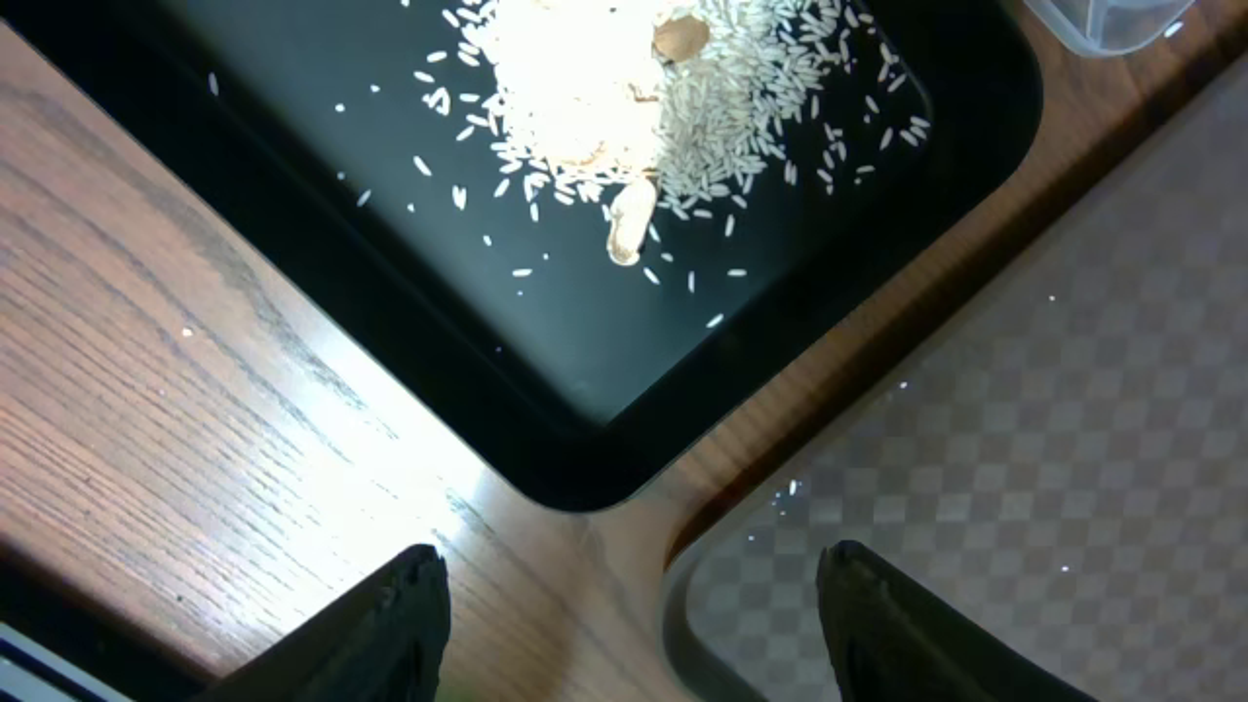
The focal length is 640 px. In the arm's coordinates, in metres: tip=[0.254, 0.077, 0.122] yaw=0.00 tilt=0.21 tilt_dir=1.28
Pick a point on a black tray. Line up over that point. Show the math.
Black tray: pixel (578, 377)
Going straight down, the gripper lands at: (604, 353)
Error right in the picture ~ -0.009 m
Error up in the picture ~ -0.009 m
Picture right, in the arm's axes = (cos(yaw), sin(yaw)) = (cos(0.00), sin(0.00)) = (1.000, 0.000)
Picture up, in the arm's axes = (-sin(yaw), cos(yaw)) = (0.000, 1.000)
Move = error right * picture right + error up * picture up = -0.009 * (1.000, 0.000) + (-0.009) * (0.000, 1.000) = (-0.009, -0.009) m
New position = tip + move = (0.254, 0.077) + (-0.009, -0.009) = (0.245, 0.068) m
Distance to move = sqrt((-0.009)**2 + (-0.009)**2) = 0.013 m
Lined up already (within 0.02 m)? 0.013 < 0.02, so yes
